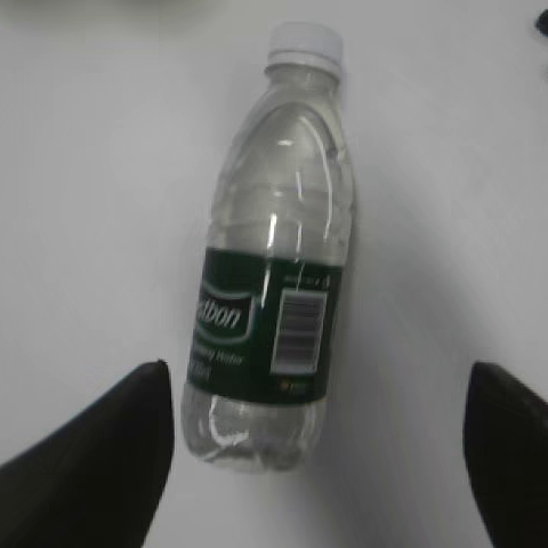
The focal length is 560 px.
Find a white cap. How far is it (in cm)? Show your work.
Pixel: (311, 45)
Edges: (271, 40), (342, 53)
Size in the image = sqrt((342 - 271)^2 + (53 - 40)^2) = 72 px
Physical size ≈ 3.1 cm
Distance from the camera = focal length * physical size / size in the image = 560 * 3.1 / 72 = 24.1 cm
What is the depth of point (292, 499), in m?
0.26
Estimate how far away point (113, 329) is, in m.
0.26
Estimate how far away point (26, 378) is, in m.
0.26
